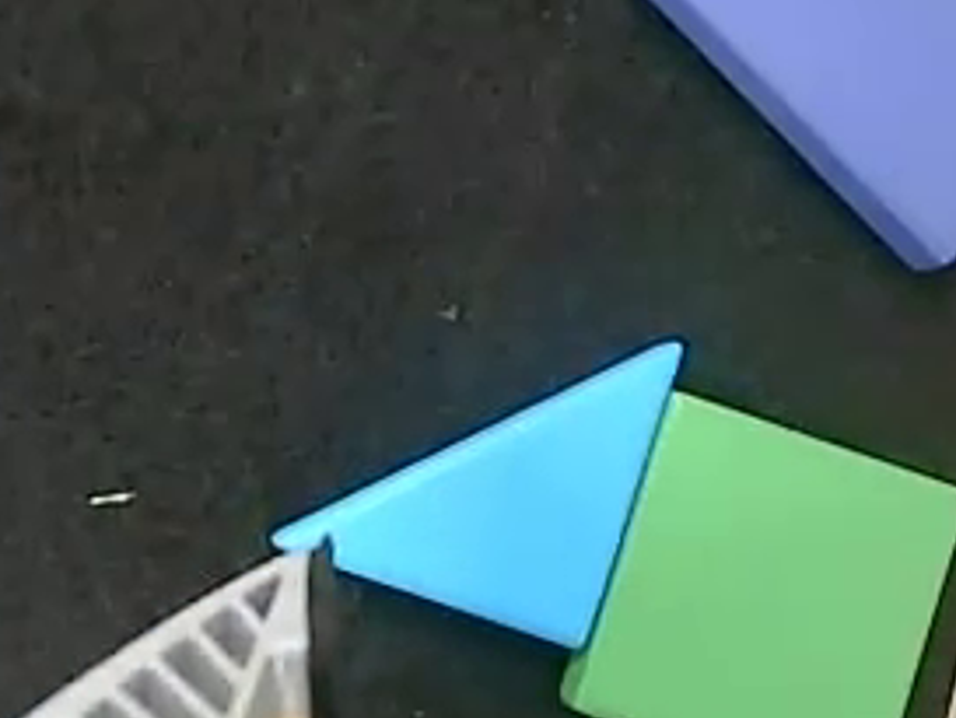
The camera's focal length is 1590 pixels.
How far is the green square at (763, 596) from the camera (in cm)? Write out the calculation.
Actual size ≈ 3.4 cm
Edges: (626, 551), (921, 649)
Apparent size = √((921 − 626)² + (649 − 551)²) = 311 px
Depth = focal length × actual size / apparent size = 1590 × 3.4 / 311 = 17.4 cm
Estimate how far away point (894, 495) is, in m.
0.167
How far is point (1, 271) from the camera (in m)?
0.163
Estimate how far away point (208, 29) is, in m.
0.167
